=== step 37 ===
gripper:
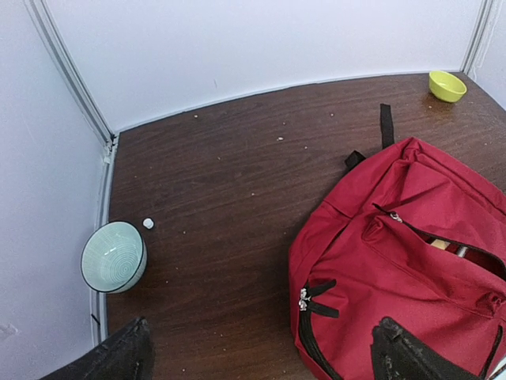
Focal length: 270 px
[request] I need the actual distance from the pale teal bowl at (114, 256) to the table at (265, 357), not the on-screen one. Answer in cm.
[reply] approx. 26.8 centimetres
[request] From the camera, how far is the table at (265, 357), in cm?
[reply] approx. 30.0 centimetres
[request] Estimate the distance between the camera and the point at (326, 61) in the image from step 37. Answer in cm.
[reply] approx. 61.1 centimetres
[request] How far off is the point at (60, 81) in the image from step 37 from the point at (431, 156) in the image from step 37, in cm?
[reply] approx. 73.4 centimetres
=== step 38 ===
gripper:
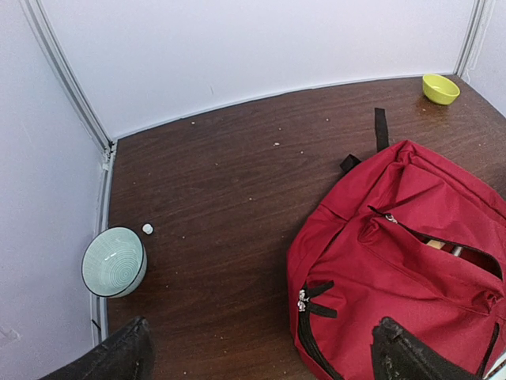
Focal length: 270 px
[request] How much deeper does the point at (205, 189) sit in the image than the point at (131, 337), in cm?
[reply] approx. 39.9 centimetres
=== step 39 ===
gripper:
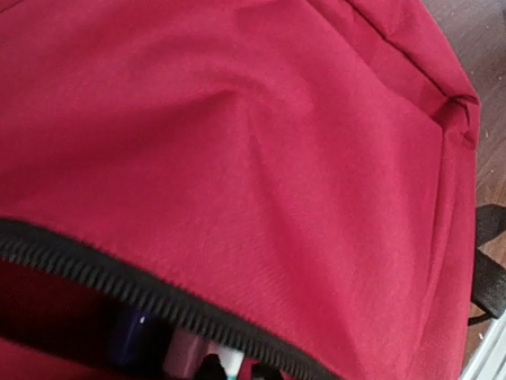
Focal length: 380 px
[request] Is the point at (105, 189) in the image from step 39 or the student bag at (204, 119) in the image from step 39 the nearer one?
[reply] the point at (105, 189) in the image from step 39
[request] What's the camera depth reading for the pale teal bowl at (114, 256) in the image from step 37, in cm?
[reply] approx. 36.9 centimetres
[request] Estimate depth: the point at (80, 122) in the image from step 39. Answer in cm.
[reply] approx. 9.5 centimetres
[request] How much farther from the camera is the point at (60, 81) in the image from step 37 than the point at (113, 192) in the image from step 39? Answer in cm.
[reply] 34.2 centimetres
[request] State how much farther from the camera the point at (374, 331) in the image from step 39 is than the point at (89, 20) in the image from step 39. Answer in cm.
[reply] approx. 3.1 centimetres
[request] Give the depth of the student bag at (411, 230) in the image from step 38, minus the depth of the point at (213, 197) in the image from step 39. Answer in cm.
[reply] 22.2 centimetres
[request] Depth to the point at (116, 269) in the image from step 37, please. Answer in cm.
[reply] approx. 36.3 centimetres
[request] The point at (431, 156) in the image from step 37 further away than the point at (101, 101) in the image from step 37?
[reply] no
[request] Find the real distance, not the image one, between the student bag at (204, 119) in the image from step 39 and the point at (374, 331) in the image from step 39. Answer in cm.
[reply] approx. 9.6 centimetres
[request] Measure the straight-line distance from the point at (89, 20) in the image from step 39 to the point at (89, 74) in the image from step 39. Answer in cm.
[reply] approx. 1.7 centimetres
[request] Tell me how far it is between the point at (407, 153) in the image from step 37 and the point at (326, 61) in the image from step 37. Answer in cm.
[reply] approx. 35.7 centimetres
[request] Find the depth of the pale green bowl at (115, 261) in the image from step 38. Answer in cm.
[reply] approx. 37.2 centimetres
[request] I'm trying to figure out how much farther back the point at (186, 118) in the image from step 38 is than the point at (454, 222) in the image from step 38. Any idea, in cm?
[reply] approx. 28.7 centimetres
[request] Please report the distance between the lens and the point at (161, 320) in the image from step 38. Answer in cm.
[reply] approx. 34.1 centimetres
